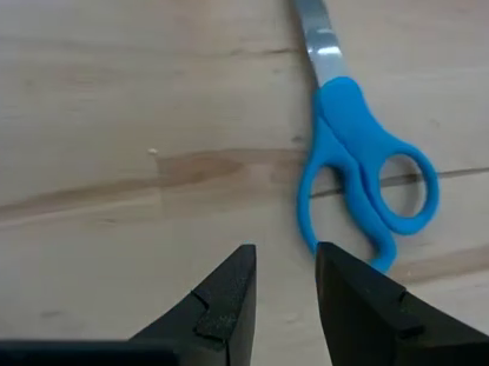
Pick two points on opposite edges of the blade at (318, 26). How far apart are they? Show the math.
Actual size ~ 1.1 cm
Opposite edges: (302, 32), (331, 23)
Apparent size = sqrt((331 - 302)**2 + (32 - 23)**2) = 30 px
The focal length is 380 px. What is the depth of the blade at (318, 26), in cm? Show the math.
Depth = focal length * actual size / apparent size = 380 * 1.1 / 30 = 13.9 cm
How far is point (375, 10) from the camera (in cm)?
14.5
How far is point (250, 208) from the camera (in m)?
0.146
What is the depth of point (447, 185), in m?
0.159
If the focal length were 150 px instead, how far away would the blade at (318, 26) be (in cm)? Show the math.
Depth = focal length * actual size / apparent size = 150 * 1.1 / 30 = 5.5 cm
